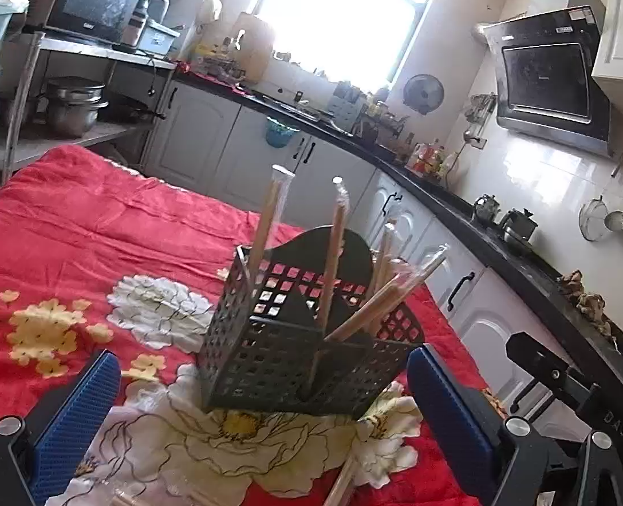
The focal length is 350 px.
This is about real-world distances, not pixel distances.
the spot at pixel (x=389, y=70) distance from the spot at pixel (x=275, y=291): 8.2 ft
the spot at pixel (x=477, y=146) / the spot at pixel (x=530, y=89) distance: 2.2 ft
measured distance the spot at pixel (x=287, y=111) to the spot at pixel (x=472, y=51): 5.3 ft
